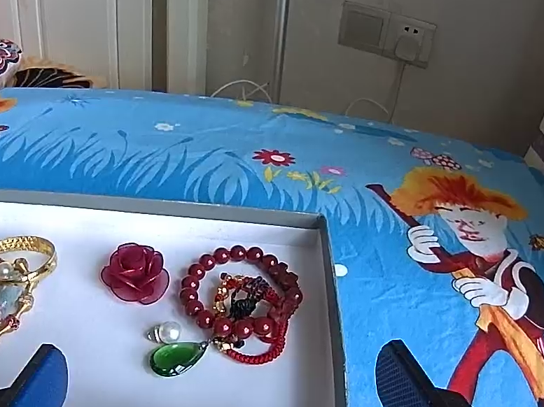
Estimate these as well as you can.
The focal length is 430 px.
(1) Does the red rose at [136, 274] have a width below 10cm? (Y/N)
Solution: Y
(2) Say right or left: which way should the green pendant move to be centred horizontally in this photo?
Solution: right
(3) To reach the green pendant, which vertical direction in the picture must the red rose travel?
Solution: down
